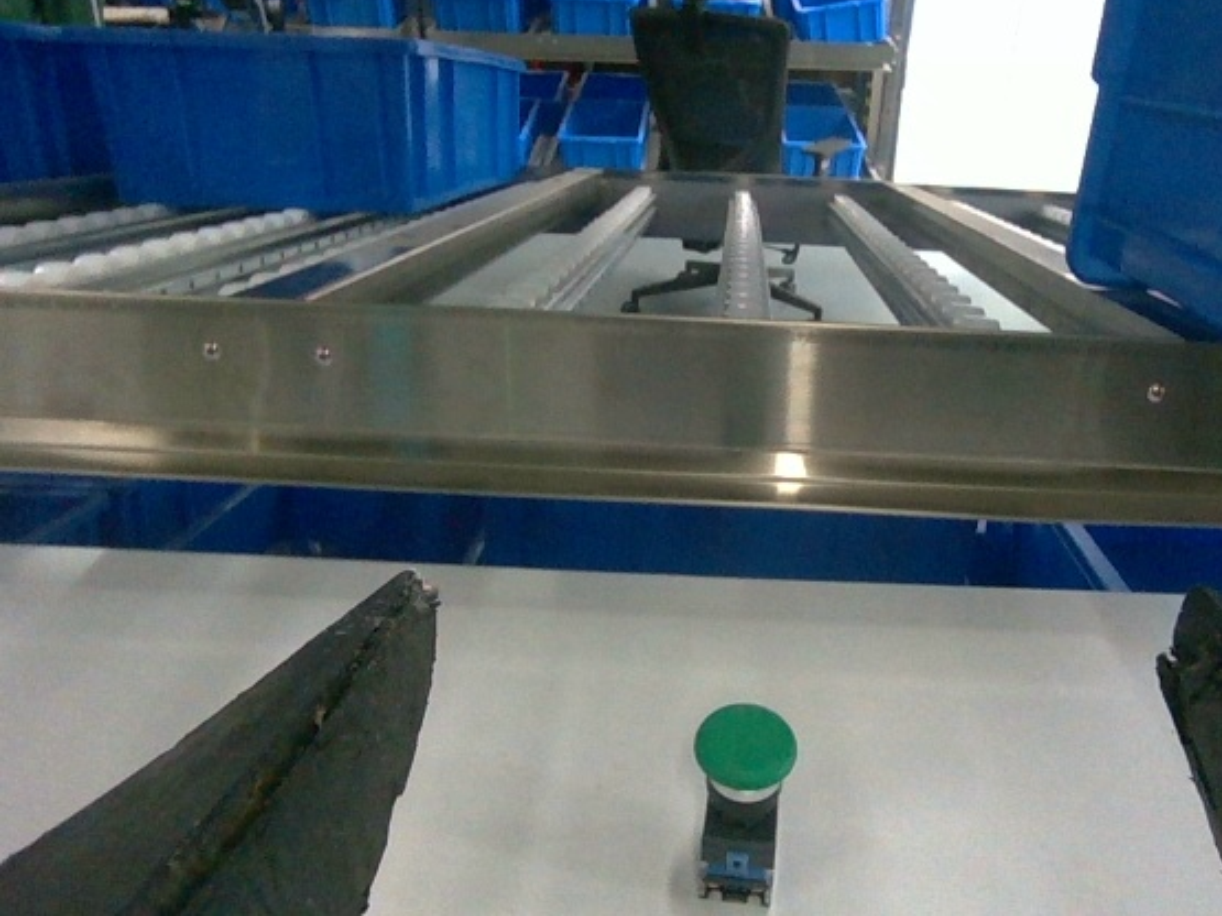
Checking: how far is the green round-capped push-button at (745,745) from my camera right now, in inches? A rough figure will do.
13
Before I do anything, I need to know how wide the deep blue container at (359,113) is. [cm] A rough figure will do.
17
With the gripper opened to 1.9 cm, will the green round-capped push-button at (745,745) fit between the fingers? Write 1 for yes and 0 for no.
0
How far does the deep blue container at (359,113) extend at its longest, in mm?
468
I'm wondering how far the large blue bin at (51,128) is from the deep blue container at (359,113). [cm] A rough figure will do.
34
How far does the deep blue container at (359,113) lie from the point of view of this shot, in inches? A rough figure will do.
35
